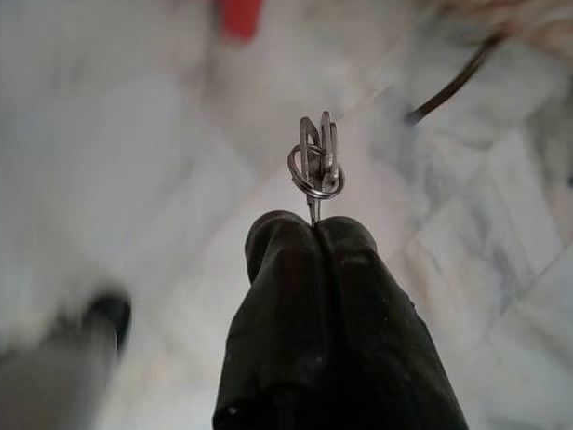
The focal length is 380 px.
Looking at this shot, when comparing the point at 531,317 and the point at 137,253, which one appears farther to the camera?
the point at 531,317

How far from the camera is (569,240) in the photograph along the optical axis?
879 millimetres

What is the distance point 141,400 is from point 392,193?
564 millimetres

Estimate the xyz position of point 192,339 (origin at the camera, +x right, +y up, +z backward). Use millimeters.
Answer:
(-149, -196, -593)

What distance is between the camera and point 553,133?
0.868 meters

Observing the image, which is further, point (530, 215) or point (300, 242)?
point (530, 215)

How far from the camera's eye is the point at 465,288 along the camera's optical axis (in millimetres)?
797

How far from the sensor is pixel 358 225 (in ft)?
0.297

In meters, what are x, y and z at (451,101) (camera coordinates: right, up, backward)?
(0.352, 0.241, -0.797)

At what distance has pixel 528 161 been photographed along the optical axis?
0.846m

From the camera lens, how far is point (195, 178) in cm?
60.6

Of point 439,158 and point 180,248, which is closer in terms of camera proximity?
point 180,248

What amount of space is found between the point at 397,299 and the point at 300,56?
732 mm

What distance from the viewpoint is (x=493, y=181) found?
2.686ft

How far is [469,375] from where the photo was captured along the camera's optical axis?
2.640 ft

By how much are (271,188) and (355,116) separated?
0.239m

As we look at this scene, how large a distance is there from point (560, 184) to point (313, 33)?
2.185 ft

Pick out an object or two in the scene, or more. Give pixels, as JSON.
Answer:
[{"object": "keys", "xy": [316, 167]}]
